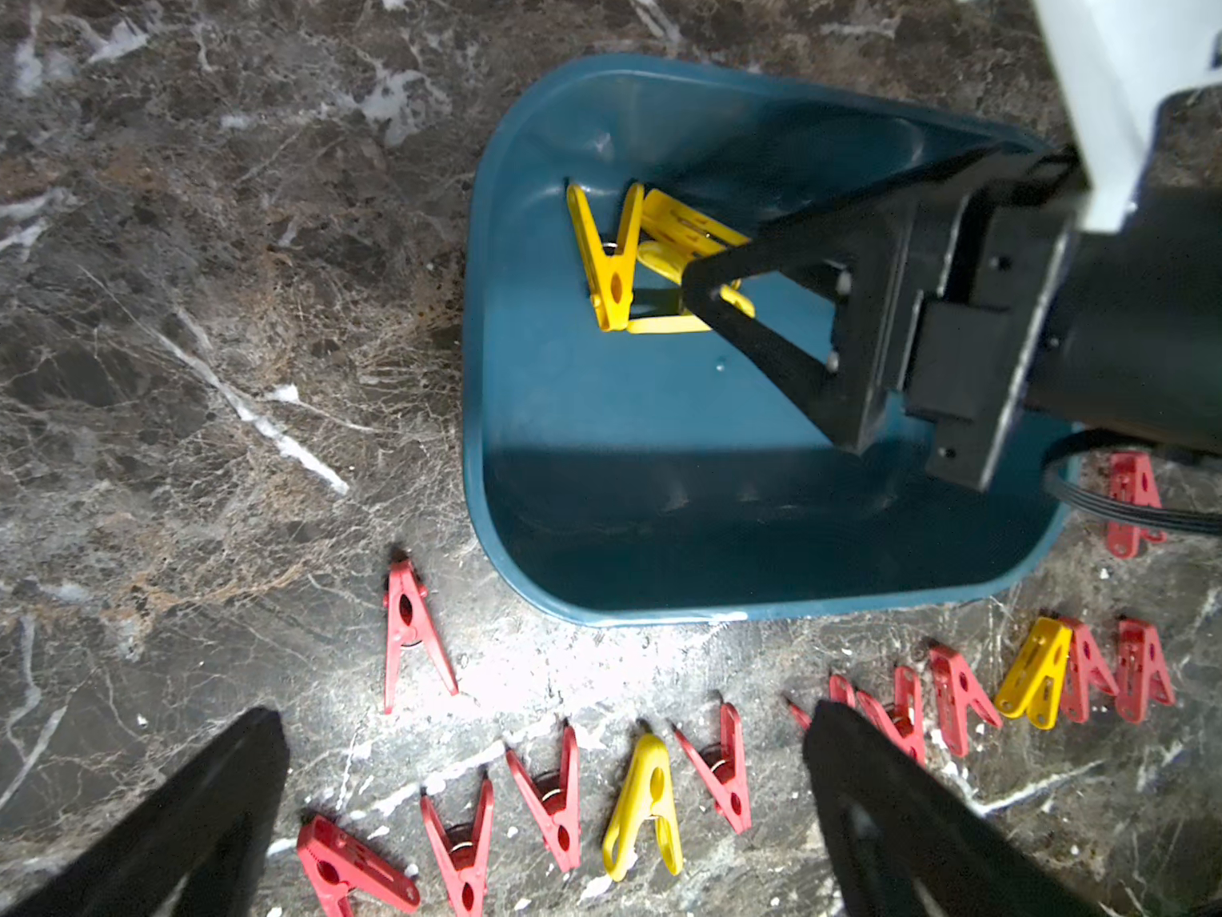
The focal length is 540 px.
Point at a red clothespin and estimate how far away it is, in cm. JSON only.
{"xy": [341, 865], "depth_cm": 21.1}
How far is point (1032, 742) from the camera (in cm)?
31.3
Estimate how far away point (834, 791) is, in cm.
8.7
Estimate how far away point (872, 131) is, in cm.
19.2
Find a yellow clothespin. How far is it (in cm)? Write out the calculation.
Position in the image: (1035, 678)
Edges: (1025, 710), (1056, 620)
Apparent size = √((1056 − 1025)² + (710 − 620)²) = 95 px
True size ≈ 5.0 cm
Distance = focal length × true size ÷ apparent size = 540 × 5.0 ÷ 95 = 28.4 cm
